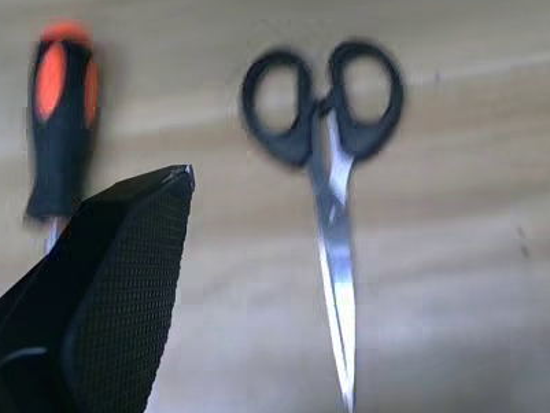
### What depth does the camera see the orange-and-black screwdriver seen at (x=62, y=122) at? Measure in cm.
Depth: 22.0 cm.

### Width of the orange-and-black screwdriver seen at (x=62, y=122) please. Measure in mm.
The orange-and-black screwdriver seen at (x=62, y=122): about 26 mm.

